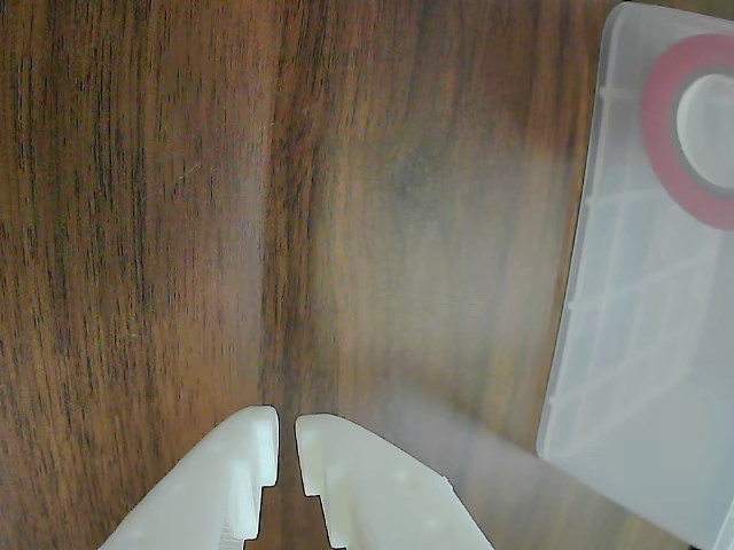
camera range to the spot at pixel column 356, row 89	12.6 centimeters.
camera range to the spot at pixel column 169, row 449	12.8 centimeters.
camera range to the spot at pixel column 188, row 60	10.4 centimeters.
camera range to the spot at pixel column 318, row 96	12.1 centimeters.
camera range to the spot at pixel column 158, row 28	9.9 centimeters.
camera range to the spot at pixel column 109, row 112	9.9 centimeters.
